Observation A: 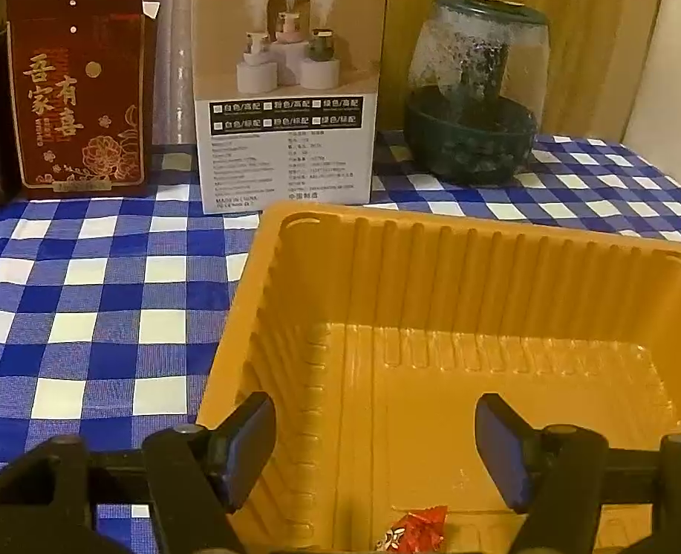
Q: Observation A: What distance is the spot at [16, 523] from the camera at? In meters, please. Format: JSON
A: {"value_m": 0.062}
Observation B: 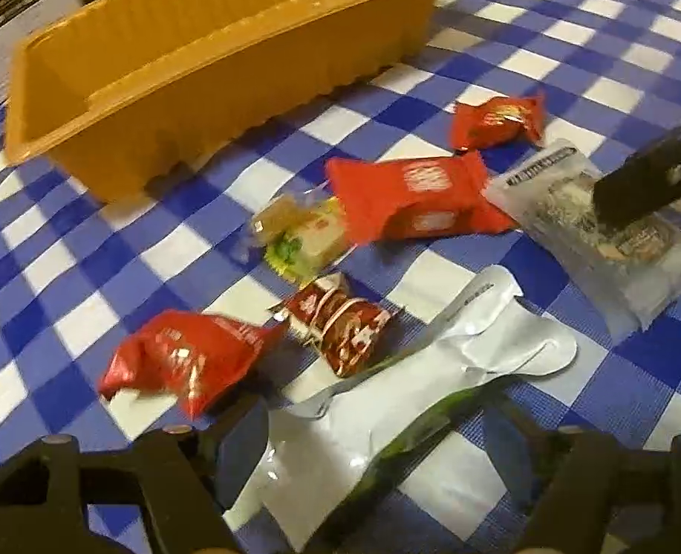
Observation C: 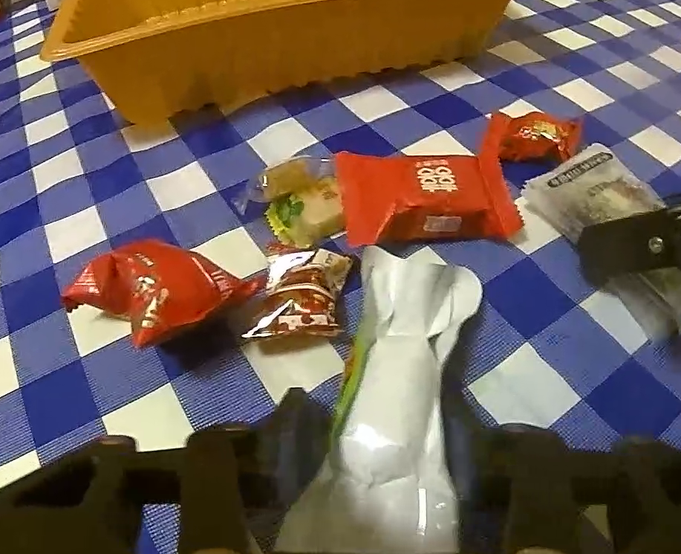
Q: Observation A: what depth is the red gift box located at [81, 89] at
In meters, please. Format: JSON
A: {"value_m": 0.364}
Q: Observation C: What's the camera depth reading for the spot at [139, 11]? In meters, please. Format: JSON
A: {"value_m": 0.378}
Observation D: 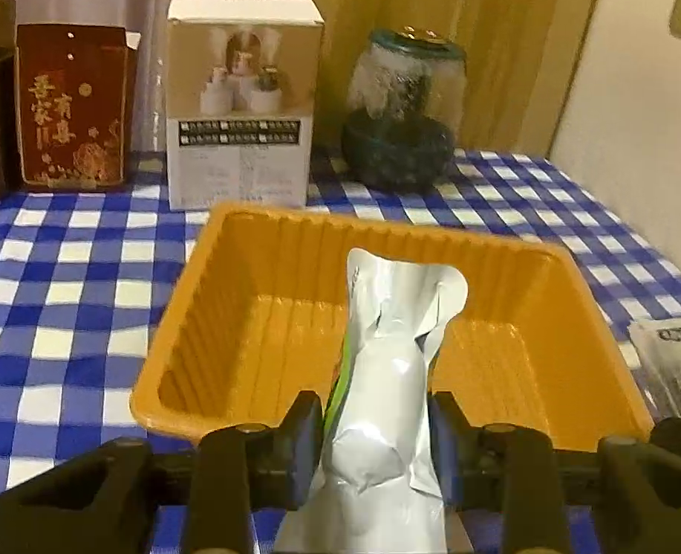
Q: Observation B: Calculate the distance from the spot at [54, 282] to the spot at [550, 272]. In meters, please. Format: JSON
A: {"value_m": 0.236}
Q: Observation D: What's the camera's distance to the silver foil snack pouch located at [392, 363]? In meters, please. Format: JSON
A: {"value_m": 0.151}
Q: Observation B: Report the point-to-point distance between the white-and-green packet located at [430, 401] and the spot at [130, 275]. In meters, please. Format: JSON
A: {"value_m": 0.161}
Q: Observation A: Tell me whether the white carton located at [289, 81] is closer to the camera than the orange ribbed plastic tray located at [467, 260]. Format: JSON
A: {"value": false}
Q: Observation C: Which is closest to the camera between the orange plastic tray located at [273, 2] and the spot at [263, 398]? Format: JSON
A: {"value": "spot at [263, 398]"}
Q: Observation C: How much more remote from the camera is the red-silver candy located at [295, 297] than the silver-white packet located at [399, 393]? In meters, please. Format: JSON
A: {"value_m": 0.045}
